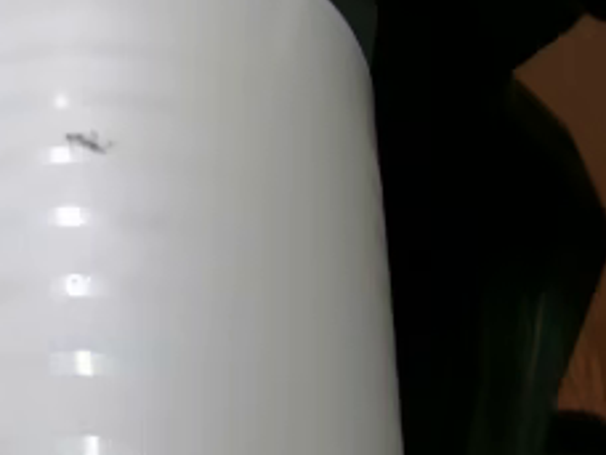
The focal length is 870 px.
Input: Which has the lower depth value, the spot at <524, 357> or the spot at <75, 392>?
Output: the spot at <75, 392>
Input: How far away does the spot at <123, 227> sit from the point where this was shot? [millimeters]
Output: 84 millimetres
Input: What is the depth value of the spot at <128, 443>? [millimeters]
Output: 74 millimetres
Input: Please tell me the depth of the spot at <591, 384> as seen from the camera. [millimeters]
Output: 876 millimetres
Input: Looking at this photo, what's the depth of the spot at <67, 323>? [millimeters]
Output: 78 millimetres
